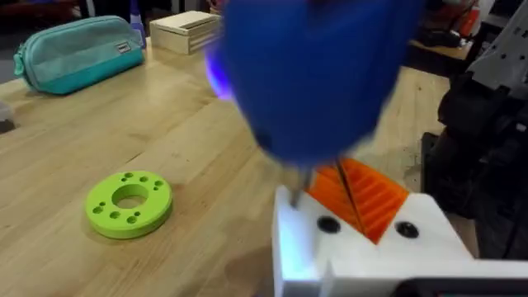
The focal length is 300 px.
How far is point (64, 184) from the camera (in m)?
0.365
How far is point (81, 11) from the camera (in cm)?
252.7
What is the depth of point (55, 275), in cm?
27.7
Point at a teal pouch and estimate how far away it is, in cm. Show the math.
Pixel: (79, 50)
Endpoints: (68, 23), (87, 85)
Size in pixels = sqrt((87 - 68)^2 + (85 - 23)^2) = 65 px
Physical size ≈ 10.9 cm
Distance = focal length * physical size / size in pixels = 300 * 10.9 / 65 = 50.3 cm
